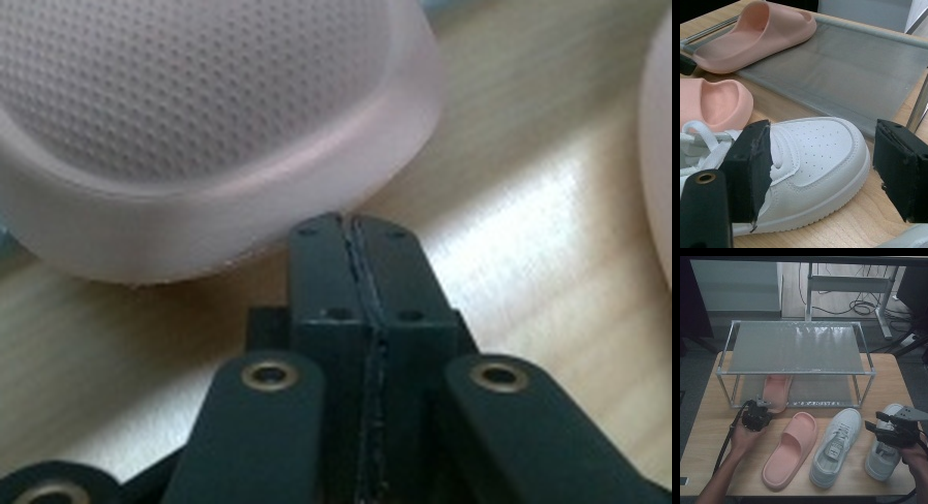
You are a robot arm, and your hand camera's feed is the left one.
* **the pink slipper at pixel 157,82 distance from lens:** 10.9 centimetres.
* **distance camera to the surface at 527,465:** 6.1 centimetres.
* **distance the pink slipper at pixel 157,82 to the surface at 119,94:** 0.6 centimetres.
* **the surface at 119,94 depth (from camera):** 10.8 centimetres.
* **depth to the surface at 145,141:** 10.5 centimetres.
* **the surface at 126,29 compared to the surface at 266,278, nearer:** The surface at 126,29.
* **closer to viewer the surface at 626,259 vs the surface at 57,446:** The surface at 57,446.
